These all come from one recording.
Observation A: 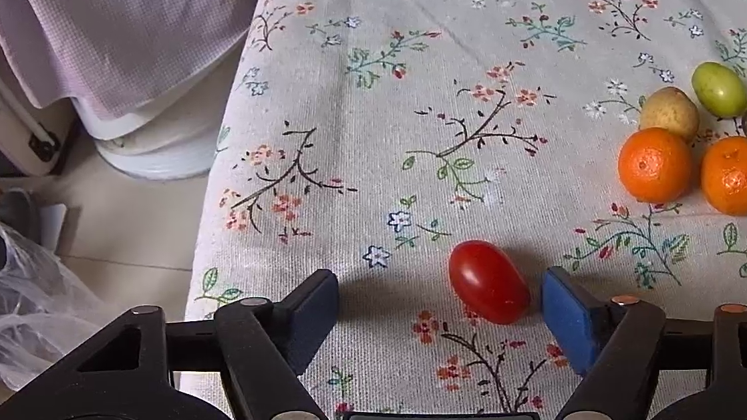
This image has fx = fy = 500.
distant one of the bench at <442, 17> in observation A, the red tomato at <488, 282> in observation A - The bench.
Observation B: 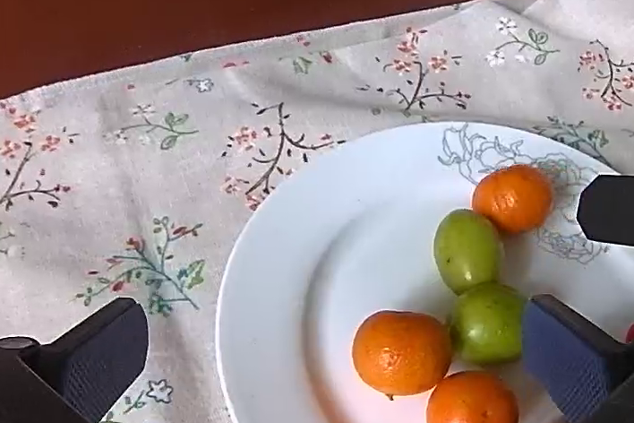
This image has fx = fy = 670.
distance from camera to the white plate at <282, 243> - 25.1cm.
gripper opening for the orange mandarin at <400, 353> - 3.2cm.
